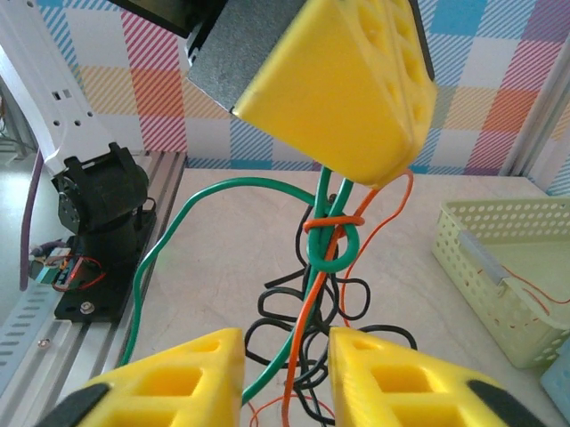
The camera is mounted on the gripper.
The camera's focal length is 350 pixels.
Prompt: What's the length of the vector from the spot at 427,157 to the spot at 98,311? Answer in inches.
Response: 27.1 inches

Prompt: What's the length of the vector from the spot at 444,142 to the spot at 162,315? Answer in inches.
Response: 25.8 inches

Prompt: What's the length of the vector from the spot at 449,32 to the spot at 451,310? Answer in inches.
Response: 19.2 inches

